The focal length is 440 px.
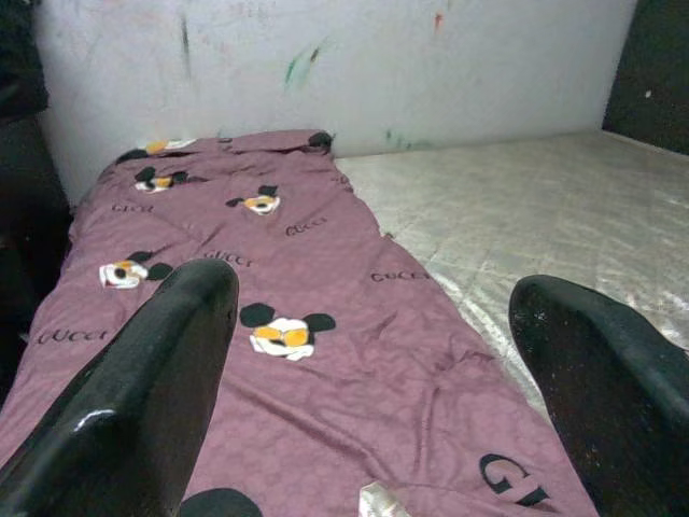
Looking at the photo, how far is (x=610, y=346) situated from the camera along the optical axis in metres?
0.07

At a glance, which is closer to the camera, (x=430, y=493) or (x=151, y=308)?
(x=151, y=308)

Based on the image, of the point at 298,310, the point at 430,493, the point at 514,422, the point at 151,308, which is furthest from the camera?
the point at 298,310

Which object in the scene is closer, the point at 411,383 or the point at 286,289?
the point at 411,383

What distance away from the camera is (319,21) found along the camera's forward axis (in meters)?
1.19

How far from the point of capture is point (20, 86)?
0.83 meters

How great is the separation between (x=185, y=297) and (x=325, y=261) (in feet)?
2.33

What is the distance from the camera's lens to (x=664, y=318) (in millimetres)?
682

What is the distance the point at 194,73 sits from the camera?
1.16 meters

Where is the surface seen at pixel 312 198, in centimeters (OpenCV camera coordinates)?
(-7.9, -13.3, 100.7)

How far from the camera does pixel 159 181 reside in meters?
1.07

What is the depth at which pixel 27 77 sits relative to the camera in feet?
2.77

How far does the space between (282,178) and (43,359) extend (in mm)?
655

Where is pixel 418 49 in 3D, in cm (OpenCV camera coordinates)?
(21.0, -61.7, 130.4)

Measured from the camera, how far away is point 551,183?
118.3 centimetres

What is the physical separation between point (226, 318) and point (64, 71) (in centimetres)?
126.3

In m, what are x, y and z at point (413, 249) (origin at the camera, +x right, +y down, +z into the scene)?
(0.131, -0.016, 0.875)

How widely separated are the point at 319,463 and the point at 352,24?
1.16 m

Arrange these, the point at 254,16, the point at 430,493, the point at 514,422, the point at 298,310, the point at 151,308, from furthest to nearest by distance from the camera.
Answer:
the point at 254,16 → the point at 298,310 → the point at 514,422 → the point at 430,493 → the point at 151,308

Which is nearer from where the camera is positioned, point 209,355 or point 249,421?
point 209,355

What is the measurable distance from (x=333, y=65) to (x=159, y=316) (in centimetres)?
130.7

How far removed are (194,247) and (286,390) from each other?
0.41 meters

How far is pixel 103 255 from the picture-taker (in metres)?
0.81
